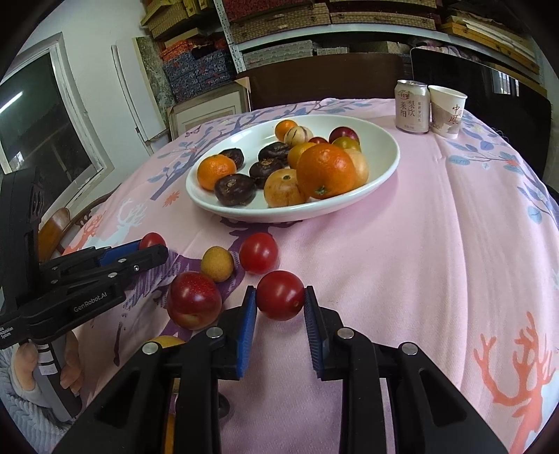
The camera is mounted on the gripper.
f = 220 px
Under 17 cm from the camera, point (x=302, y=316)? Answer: yep
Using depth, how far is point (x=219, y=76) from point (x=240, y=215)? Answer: It's about 137.5 cm.
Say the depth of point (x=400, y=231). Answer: It's 15.9 cm away.
